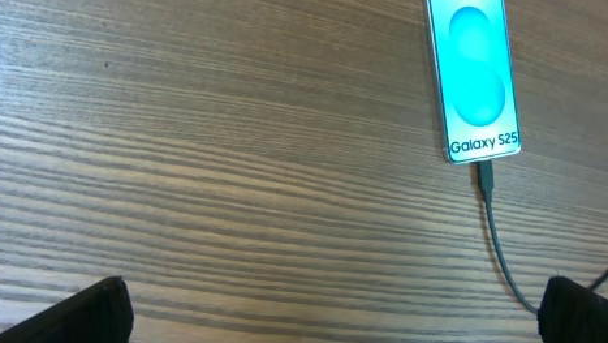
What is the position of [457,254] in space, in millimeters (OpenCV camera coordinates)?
(122, 66, 329)

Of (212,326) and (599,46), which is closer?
(212,326)

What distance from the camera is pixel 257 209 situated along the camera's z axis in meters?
0.287

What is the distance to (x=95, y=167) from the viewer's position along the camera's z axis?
10.29 inches

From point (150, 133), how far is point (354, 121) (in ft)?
0.447

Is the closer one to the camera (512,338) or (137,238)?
(137,238)

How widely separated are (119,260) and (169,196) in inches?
1.87

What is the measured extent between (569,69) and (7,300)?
1.461 ft

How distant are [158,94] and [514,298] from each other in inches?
12.54

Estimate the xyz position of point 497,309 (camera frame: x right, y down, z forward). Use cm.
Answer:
(16.0, 11.4, 34.1)

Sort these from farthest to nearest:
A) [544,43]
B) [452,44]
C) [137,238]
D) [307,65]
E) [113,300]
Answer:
[544,43] > [452,44] > [307,65] > [137,238] > [113,300]

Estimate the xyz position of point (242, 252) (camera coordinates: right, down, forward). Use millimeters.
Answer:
(-40, 53, 285)

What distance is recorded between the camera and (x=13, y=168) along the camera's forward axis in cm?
25.1

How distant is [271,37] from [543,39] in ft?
0.783

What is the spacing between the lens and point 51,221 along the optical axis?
0.257 metres

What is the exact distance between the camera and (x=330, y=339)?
0.304 metres

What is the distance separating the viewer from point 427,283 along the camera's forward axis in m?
0.322

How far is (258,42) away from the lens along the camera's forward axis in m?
0.283

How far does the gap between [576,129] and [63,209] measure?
1.313 feet

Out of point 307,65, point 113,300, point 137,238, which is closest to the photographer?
point 113,300

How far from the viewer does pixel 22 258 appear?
0.834 ft

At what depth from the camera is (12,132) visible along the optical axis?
25.0cm
